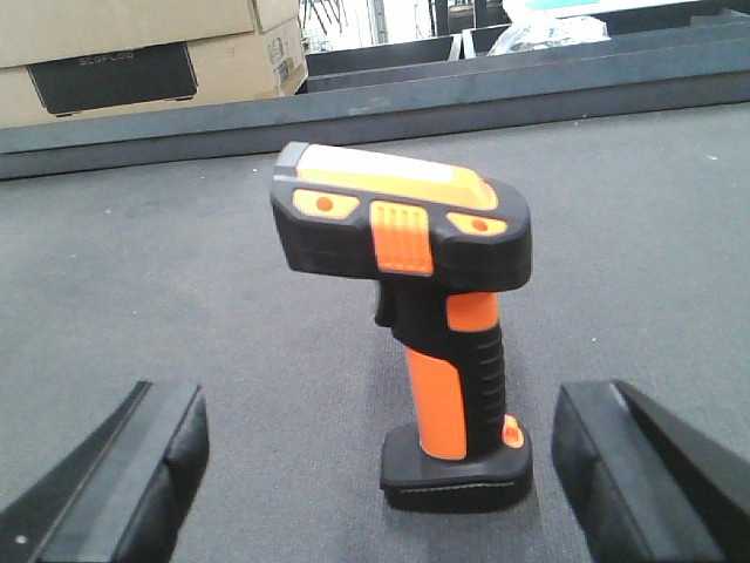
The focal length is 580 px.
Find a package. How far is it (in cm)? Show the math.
Location: (238, 67)
Opposite edges: (144, 47), (155, 109)
Apparent span = sqrt((155 - 144)^2 + (109 - 47)^2) = 63 px
Real span ≈ 8.8 cm
Depth = focal length * real span / apparent span = 580 * 8.8 / 63 = 81.0 cm
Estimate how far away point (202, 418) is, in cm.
10.5
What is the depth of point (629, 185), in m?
0.590
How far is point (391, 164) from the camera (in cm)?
23.7
